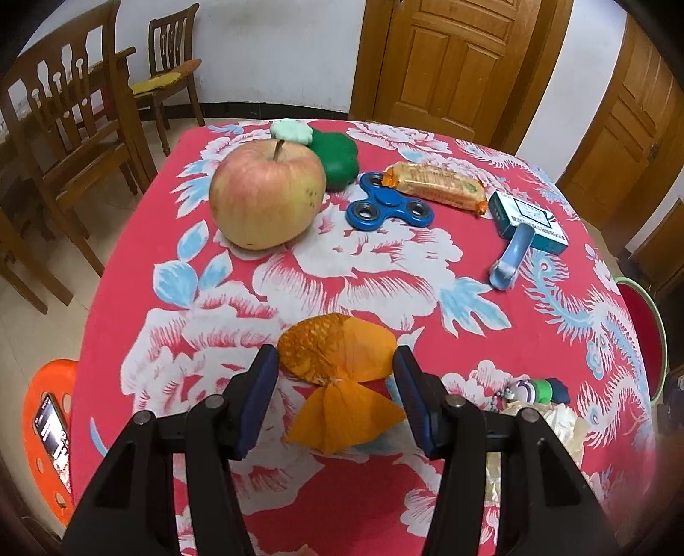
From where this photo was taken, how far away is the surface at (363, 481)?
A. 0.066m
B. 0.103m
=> B
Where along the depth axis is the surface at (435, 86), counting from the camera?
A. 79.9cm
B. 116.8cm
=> B
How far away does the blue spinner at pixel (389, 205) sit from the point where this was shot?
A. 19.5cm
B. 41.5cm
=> A
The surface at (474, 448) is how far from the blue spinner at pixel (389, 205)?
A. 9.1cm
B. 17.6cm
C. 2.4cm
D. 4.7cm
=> B
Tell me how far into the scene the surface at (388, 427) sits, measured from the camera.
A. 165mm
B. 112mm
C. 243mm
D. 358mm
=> B
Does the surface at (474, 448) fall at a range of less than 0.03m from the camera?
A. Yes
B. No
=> B
